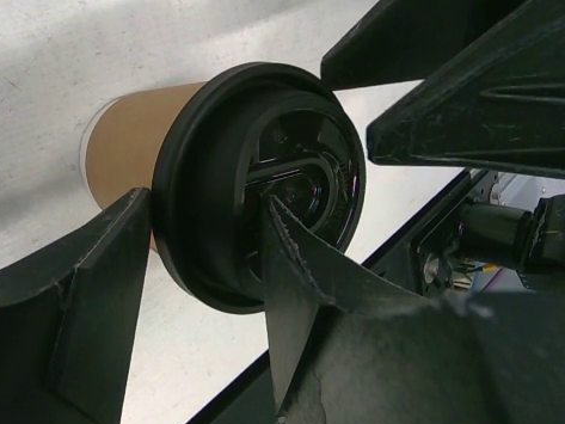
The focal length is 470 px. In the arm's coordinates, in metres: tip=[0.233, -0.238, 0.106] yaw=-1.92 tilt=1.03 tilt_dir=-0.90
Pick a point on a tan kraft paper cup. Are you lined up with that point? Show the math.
Tan kraft paper cup: pixel (121, 148)
Going straight down, the gripper lands at: (202, 202)
Offset right in the image ≈ -0.002 m
Offset up in the image ≈ 0.014 m
Image right, in the arm's axes = (cos(yaw), sin(yaw)) = (cos(-1.92), sin(-1.92)) = (-0.342, -0.940)
Image up, in the arm's axes = (-sin(yaw), cos(yaw)) = (0.940, -0.342)
Move = offset right × image right + offset up × image up = -0.002 × (-0.342, -0.940) + 0.014 × (0.940, -0.342) = (0.014, -0.003) m
Goal = tip + move = (0.233, -0.238) + (0.014, -0.003) = (0.247, -0.241) m
Length of the move = √(0.014² + (-0.003)²) = 0.014 m
Lined up (within 0.02 m)? 0.014 < 0.02, so yes
